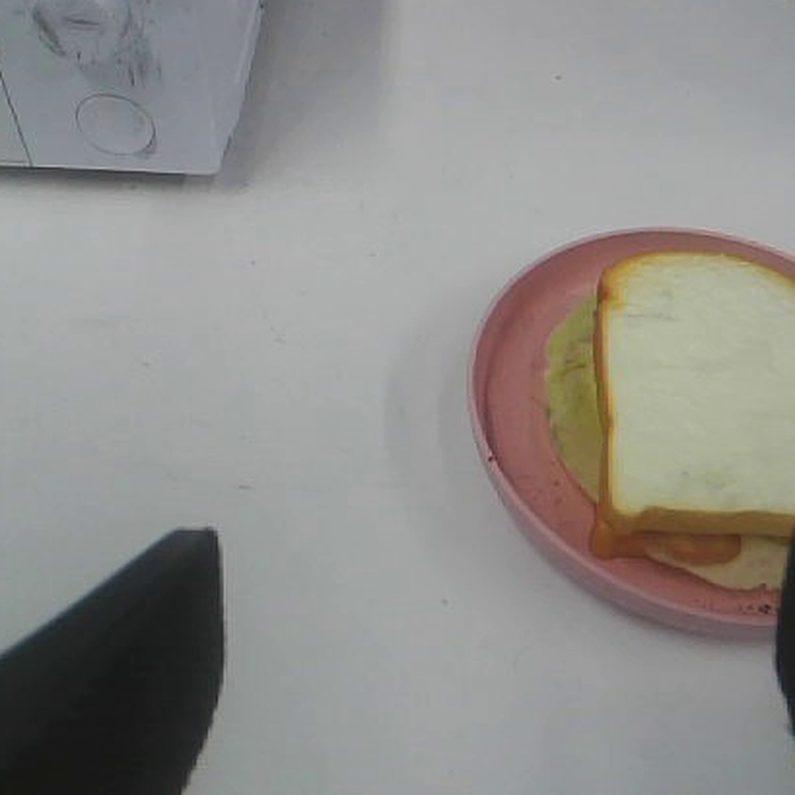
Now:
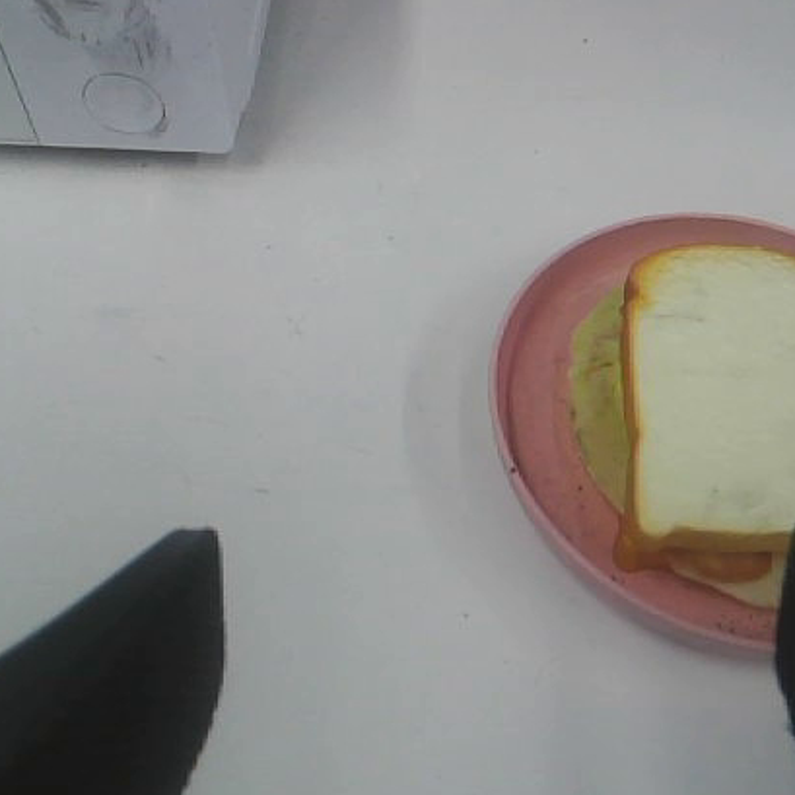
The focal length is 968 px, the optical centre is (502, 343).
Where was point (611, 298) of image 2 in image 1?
[584, 304]
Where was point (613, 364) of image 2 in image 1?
[586, 365]
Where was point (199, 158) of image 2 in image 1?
[186, 179]
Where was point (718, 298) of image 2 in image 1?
[685, 299]
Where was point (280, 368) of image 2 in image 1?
[264, 373]
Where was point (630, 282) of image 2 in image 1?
[602, 285]
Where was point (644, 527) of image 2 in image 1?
[617, 507]
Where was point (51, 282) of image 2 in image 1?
[40, 294]
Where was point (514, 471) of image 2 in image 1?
[491, 460]
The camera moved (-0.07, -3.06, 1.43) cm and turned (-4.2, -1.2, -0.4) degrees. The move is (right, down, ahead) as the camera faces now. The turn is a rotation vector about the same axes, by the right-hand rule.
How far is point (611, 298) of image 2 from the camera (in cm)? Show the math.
Same point in image 1: (584, 304)
Lens distortion: small
With the camera's turn undone = (584, 304) rotated by (4.2, 1.2, 0.4) degrees = (606, 233)
Disparity in y = 233 - 298 = -65 px
Pixels from centre = 233 - 343 = -110 px
Depth = (focal length · move down - pixels from centre · move ahead) / disparity = (968 · (-3.06) - (-110) · 1.43) / (-65) = (-2962.08 - (-157.3)) / (-65) = -2804.78 / (-65) = 43.2 cm
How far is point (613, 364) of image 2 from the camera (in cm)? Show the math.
Same point in image 1: (586, 365)
Lens distortion: small
With the camera's turn undone = (586, 365) rotated by (4.2, 1.2, 0.4) degrees = (607, 295)
Disparity in y = 295 - 364 = -69 px
Pixels from centre = 295 - 343 = -48 px
Depth = (focal length · move down - pixels from centre · move ahead) / disparity = (968 · (-3.06) - (-48) · 1.43) / (-69) = (-2962.08 - (-68.64)) / (-69) = -2893.44 / (-69) = 41.9 cm
